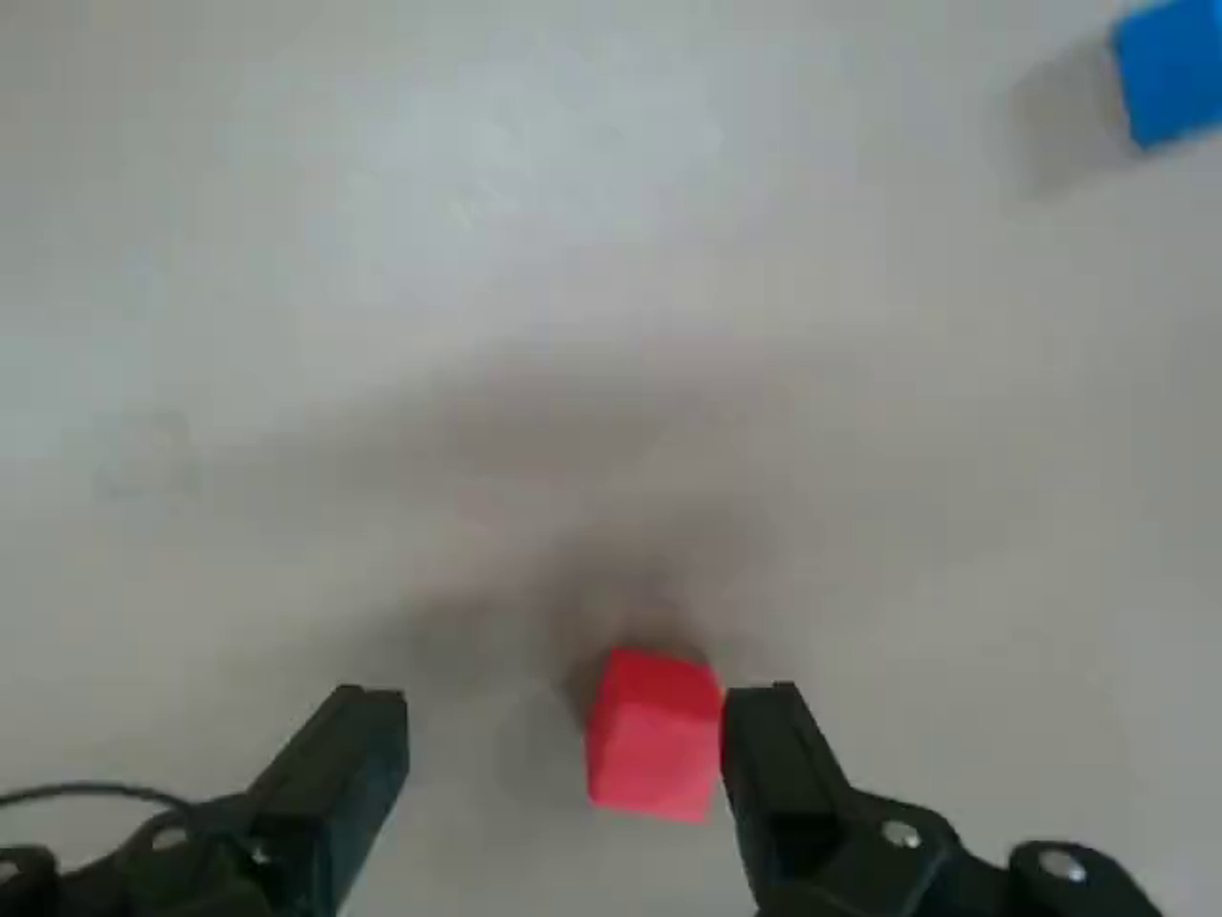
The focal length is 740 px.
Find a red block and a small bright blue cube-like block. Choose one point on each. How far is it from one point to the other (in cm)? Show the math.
Red block: pixel (655, 725), depth: about 21.2 cm
Small bright blue cube-like block: pixel (1169, 46), depth: about 19.7 cm
Difference in the image plane: about 23.2 cm
Depth difference = 21.2 - 19.7 = 1.5 cm
Straight-line distance = sqrt(difference in the image plane^2 + depth difference^2) = sqrt(23.2^2 + 1.5^2) = 23.2 cm
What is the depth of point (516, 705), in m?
0.25
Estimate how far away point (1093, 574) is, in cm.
25.4
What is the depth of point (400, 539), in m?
0.23
